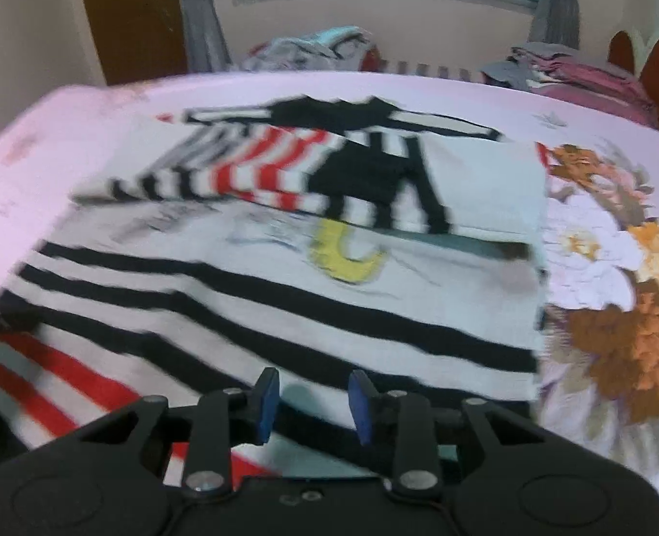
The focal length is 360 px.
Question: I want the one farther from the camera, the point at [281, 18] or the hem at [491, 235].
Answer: The point at [281, 18].

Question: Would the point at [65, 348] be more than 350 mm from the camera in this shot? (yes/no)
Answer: No.

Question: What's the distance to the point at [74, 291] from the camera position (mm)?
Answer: 236 mm.

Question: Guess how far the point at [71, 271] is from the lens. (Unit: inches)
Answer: 10.0 in.

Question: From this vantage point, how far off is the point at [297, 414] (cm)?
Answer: 16.7 cm.

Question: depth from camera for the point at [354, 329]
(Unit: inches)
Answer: 7.9 in.

